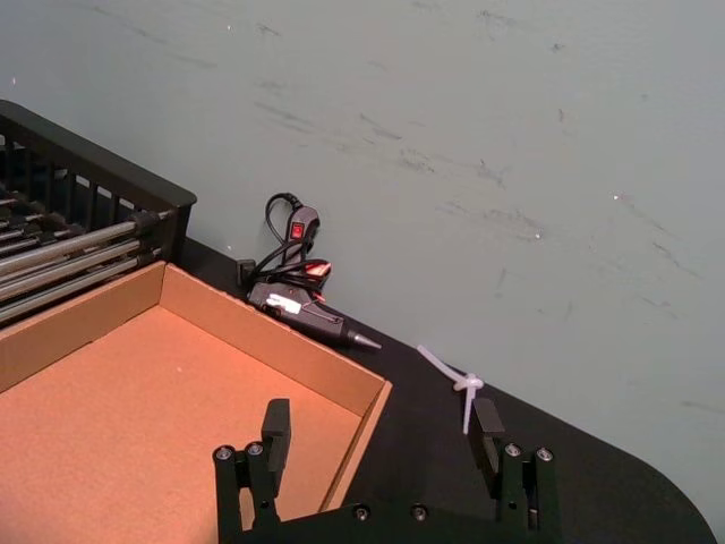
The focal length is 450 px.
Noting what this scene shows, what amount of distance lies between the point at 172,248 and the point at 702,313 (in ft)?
1.379

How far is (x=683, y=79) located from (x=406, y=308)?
0.896ft

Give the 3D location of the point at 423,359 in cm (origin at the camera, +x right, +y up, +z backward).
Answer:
(5.5, -7.8, -42.9)

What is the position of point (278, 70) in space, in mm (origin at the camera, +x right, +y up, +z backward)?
(-76, 180, -384)

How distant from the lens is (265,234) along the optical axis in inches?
17.61

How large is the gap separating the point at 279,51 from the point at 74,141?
0.186 m

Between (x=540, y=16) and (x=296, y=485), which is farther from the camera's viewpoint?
(x=540, y=16)

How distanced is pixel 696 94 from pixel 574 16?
3.84 inches

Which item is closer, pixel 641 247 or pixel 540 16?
pixel 540 16

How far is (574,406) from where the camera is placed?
41.2 cm

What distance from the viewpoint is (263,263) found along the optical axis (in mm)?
372

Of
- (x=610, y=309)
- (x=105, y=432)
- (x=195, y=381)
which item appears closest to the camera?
(x=105, y=432)

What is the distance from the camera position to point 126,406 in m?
0.270

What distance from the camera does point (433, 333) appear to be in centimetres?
42.9

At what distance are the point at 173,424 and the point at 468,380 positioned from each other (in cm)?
24.0

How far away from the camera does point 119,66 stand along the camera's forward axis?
43.3 centimetres

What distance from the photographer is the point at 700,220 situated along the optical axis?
1.069ft

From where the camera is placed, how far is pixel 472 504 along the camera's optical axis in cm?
30.2

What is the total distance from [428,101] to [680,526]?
395 mm

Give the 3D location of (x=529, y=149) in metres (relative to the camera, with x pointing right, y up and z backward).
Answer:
(0.127, 0.101, -0.344)

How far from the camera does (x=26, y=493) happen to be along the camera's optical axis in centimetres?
21.1

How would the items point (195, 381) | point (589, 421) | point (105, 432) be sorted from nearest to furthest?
point (105, 432) → point (195, 381) → point (589, 421)

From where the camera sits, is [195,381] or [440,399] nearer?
[195,381]
